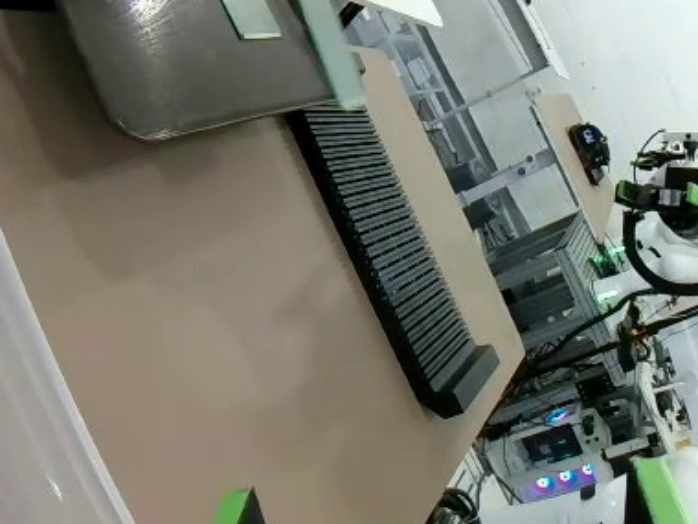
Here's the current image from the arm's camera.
- Estimate the distance from the camera to the surface at (61, 87). I need it in inches.
- Roughly 19.5 inches.
- Need to know the nearer one: the surface at (123, 0) or the surface at (526, 91).
- Going with the surface at (123, 0).
- how far away is the surface at (96, 497) from the surface at (531, 464)
I need it in inches.
- Best guess: 108.9 inches.
